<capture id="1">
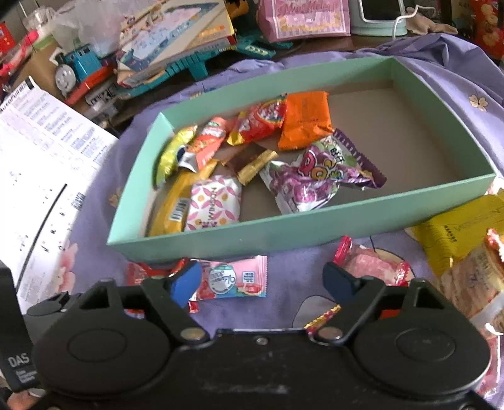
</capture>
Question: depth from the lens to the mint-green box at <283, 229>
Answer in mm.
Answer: 177 mm.

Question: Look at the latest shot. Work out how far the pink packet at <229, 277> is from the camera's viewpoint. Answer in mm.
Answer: 198 mm.

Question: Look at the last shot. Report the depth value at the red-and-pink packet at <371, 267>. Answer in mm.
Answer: 164 mm.

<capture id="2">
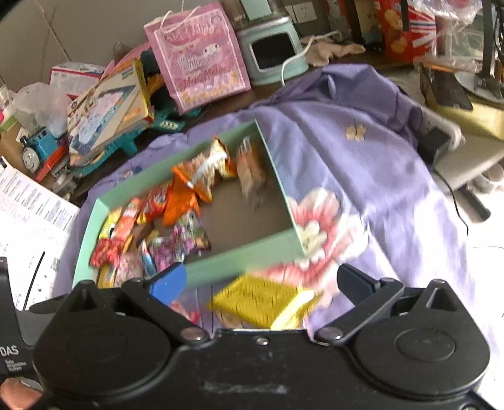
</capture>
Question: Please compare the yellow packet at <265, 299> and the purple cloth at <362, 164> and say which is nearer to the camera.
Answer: The yellow packet.

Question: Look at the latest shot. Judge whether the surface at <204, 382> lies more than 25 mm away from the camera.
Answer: Yes.

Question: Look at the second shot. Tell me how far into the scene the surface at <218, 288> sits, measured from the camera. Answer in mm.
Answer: 276 mm.

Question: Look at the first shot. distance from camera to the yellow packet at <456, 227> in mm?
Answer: 141 mm.

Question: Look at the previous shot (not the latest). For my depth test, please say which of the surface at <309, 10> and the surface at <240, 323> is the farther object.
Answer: The surface at <309, 10>.

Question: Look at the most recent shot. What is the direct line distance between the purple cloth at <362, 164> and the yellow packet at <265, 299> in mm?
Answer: 243 mm.

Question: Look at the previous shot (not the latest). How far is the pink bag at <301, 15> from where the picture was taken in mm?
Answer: 387 mm.

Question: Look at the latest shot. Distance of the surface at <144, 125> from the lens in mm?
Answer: 560 mm.

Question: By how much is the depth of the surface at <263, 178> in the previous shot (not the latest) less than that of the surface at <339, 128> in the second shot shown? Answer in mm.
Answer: 151 mm.

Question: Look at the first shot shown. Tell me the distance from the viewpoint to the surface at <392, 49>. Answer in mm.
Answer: 355 mm.

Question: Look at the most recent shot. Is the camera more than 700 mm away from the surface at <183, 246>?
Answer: No.

